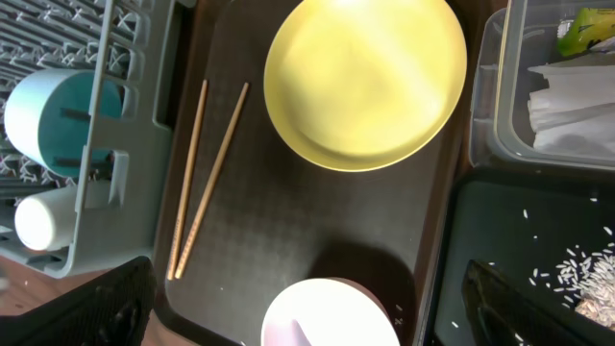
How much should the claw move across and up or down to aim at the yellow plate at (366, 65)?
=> 5.8 cm to the right and 3.9 cm up
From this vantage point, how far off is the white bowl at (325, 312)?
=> about 29.8 cm
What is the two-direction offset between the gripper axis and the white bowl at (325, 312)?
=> 1.9 cm to the right and 17.6 cm down
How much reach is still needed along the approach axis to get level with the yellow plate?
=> about 24.4 cm
